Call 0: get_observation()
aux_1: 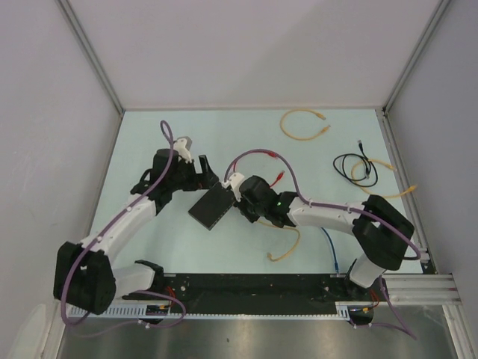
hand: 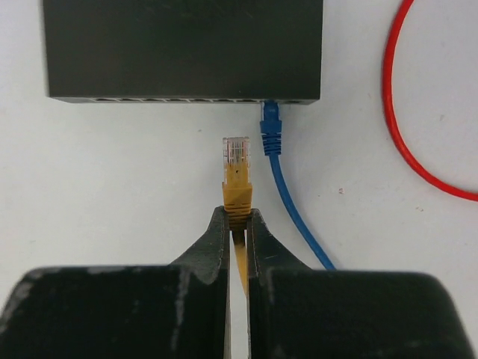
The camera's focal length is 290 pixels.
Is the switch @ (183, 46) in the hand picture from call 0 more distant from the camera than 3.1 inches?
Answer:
yes
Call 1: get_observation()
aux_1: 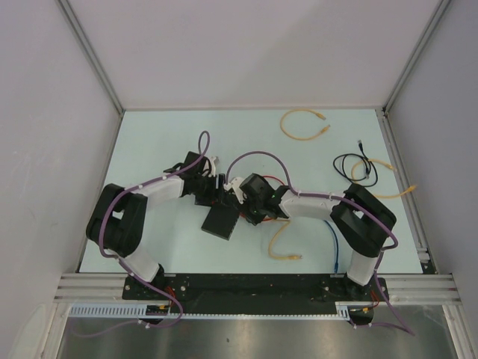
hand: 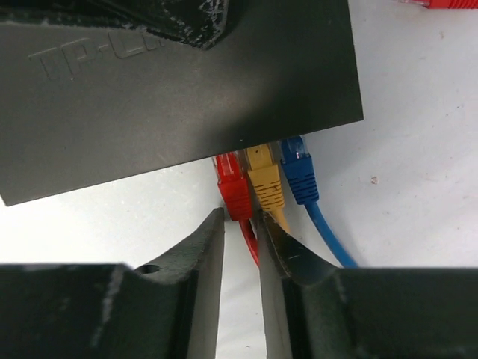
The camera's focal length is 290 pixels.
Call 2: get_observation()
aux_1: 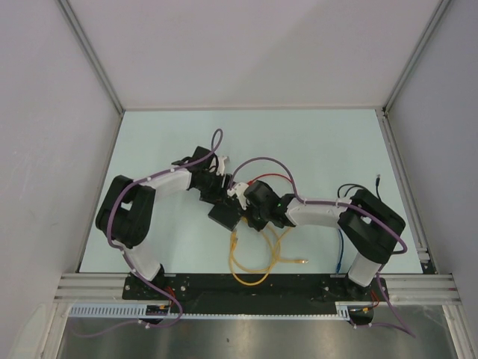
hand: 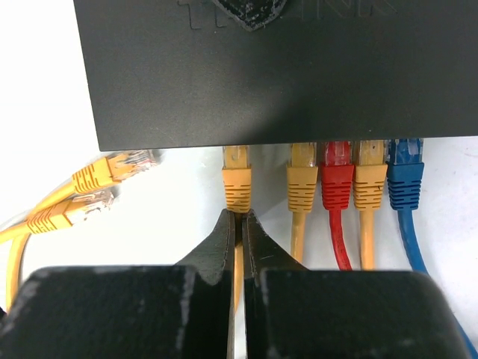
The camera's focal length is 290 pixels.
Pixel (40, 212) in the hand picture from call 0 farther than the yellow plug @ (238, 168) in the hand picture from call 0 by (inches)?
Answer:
2.7
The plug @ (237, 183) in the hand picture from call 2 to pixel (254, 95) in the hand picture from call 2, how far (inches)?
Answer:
1.5
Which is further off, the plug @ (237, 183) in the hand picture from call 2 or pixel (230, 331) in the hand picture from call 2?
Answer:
plug @ (237, 183) in the hand picture from call 2
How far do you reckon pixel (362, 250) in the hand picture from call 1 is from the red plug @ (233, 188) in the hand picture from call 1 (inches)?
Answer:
3.1
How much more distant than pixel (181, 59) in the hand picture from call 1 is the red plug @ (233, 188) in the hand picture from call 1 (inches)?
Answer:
1.0
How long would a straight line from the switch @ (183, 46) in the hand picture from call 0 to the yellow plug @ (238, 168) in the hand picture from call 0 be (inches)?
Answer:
3.4
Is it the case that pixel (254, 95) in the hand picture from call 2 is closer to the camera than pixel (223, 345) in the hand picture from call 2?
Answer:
no
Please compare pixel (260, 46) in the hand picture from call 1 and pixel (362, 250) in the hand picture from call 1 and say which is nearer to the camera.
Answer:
pixel (260, 46) in the hand picture from call 1
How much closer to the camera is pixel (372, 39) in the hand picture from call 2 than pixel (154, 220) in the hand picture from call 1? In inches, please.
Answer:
2.1
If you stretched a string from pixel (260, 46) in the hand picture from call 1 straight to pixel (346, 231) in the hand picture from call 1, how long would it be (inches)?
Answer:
3.9
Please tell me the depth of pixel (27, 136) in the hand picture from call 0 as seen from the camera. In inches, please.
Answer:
7.5
